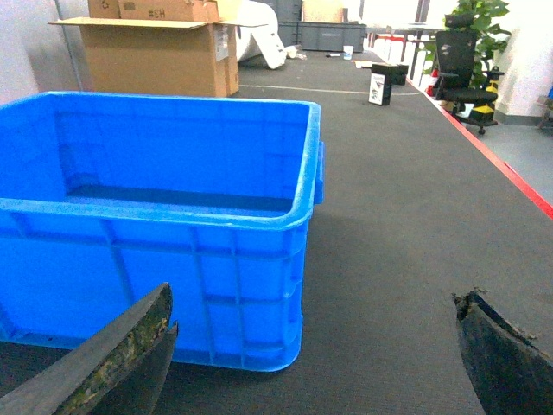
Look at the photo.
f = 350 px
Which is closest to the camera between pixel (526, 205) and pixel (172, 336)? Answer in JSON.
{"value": "pixel (172, 336)"}

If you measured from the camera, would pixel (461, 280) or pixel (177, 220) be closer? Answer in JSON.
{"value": "pixel (177, 220)"}

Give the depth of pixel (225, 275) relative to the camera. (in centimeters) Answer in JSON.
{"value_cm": 25.8}

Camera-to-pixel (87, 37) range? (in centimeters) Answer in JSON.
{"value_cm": 108.2}

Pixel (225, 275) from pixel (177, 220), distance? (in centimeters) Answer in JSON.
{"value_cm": 5.9}

